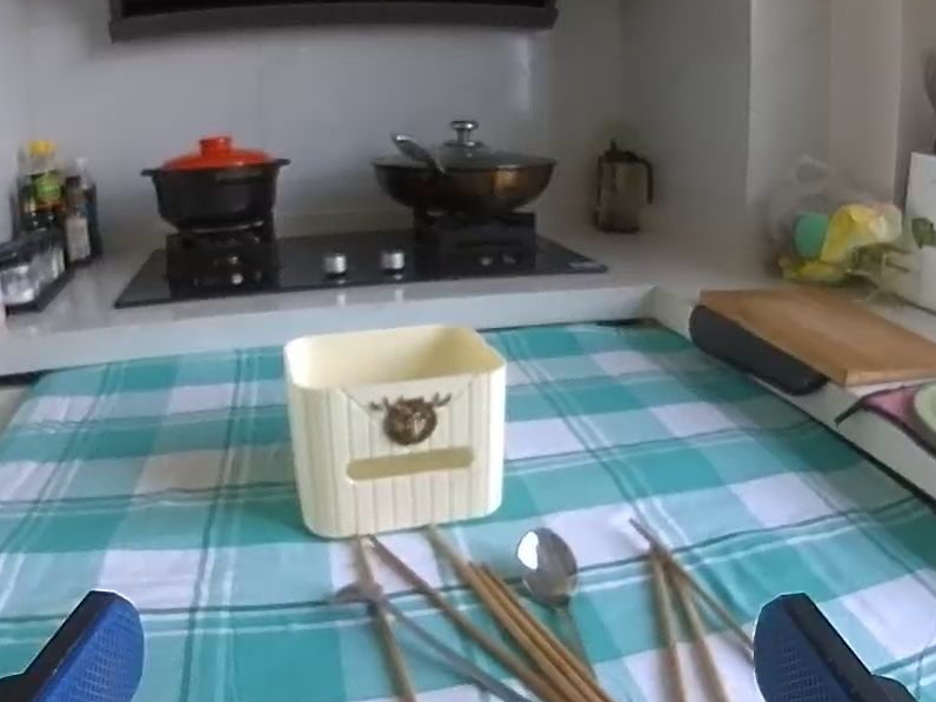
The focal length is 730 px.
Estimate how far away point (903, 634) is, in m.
0.411
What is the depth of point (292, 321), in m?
0.934
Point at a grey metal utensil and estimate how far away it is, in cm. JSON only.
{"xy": [454, 655], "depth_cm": 41.9}
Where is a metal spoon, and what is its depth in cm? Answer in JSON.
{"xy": [548, 567], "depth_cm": 48.8}
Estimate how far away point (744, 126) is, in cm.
109.3
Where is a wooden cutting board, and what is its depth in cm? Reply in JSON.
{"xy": [830, 326], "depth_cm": 79.5}
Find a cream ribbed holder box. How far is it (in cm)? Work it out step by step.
Pixel: (398, 432)
Edge pixels: (292, 440), (504, 419)
Span in the image = √((504 − 292)² + (440 − 419)²) = 213 px
Real span ≈ 15.9 cm
Distance from the camera = focal length × real span / span in the image = 730 × 15.9 / 213 = 54.5 cm
